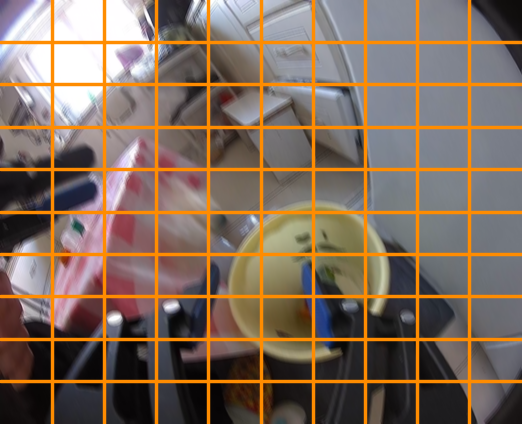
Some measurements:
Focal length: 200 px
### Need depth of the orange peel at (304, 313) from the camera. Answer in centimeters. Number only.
41.1

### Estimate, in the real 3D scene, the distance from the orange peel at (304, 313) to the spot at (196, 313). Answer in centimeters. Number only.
40.0

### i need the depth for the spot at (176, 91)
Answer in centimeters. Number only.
77.3

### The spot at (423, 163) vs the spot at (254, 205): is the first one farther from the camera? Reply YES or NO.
NO.

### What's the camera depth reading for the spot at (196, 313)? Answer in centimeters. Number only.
7.4

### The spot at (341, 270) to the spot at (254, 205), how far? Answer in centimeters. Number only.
41.9

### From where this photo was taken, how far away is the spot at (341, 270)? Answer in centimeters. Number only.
37.4

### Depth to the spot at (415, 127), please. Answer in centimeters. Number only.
13.9

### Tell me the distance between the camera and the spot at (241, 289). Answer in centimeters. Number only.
28.1

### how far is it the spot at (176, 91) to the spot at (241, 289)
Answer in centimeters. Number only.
95.6

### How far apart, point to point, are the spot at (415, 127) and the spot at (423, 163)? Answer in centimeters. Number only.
4.5

